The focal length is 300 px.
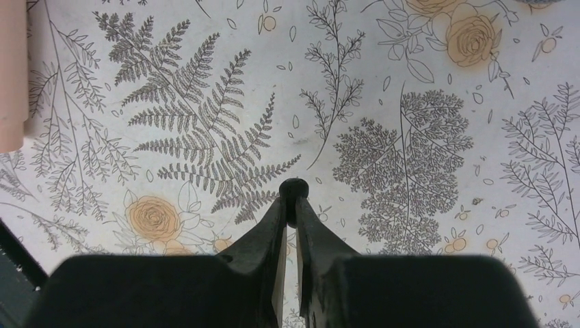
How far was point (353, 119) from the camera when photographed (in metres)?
0.19

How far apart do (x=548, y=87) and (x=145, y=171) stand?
0.859 ft

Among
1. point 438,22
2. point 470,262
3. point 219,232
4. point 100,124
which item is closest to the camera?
point 470,262

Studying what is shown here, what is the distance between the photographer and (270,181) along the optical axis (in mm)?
204

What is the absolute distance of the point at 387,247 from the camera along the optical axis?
223mm

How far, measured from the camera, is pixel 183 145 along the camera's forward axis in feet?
0.64

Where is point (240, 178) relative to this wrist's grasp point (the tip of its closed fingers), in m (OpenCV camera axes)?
(-0.035, -0.010, 0.055)

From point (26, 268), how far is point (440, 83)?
343 mm

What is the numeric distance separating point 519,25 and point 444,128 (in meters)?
0.07

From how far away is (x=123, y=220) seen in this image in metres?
0.22

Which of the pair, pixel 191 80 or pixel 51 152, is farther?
pixel 51 152

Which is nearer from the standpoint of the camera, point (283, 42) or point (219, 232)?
point (283, 42)

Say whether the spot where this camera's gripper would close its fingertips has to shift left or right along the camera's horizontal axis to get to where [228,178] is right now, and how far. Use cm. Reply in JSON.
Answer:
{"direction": "left", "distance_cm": 4.3}

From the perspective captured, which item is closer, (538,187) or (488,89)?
(488,89)

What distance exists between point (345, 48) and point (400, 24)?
0.107 feet

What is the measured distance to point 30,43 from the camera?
17.4 cm

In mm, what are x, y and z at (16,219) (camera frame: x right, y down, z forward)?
(-211, 39, 223)

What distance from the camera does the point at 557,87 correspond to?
0.573 feet

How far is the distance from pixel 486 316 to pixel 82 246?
0.913ft

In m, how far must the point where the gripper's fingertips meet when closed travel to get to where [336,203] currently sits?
0.07

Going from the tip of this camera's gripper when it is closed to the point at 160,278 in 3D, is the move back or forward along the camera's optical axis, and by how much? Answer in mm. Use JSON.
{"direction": "back", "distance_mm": 118}

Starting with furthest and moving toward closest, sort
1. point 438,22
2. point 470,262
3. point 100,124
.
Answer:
point 100,124, point 438,22, point 470,262

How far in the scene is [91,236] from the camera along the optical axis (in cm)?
22.7

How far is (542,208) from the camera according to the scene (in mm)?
206

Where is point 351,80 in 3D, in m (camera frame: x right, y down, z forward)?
(0.035, -0.052, 0.177)

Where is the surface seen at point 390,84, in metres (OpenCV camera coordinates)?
(0.058, -0.050, 0.177)

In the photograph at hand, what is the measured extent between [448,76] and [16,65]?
24.7 centimetres
